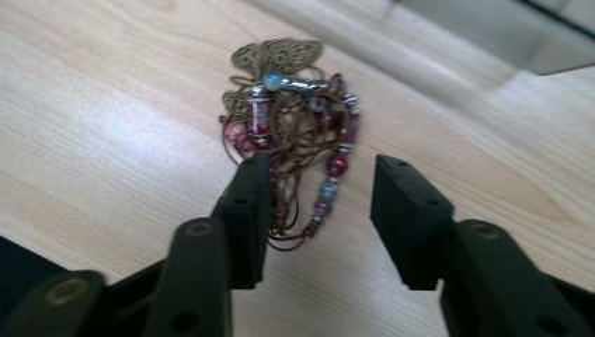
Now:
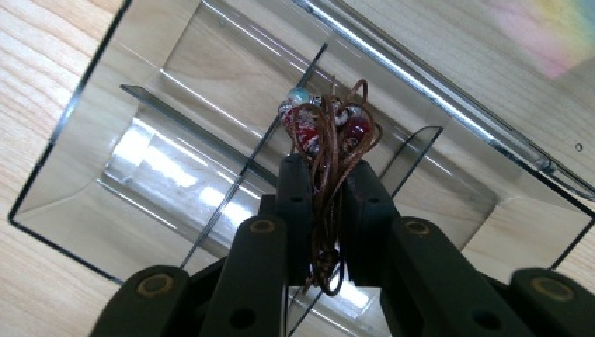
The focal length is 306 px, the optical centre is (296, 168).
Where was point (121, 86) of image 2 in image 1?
out of view
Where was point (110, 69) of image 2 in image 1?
out of view
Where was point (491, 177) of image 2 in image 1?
out of view
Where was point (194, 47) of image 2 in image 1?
out of view
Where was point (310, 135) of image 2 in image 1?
moved
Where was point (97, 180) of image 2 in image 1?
out of view
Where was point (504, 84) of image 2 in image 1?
out of view
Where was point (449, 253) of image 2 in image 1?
on the gripper
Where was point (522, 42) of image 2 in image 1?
out of view
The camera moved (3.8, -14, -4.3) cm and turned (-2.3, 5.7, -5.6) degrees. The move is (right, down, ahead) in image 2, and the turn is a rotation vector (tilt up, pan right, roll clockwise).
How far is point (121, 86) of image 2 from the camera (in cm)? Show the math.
Match in image 1: out of view, so can't triangulate
Depth: about 14.4 cm
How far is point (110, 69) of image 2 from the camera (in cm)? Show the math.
Match in image 1: out of view, so can't triangulate
Depth: about 14.2 cm
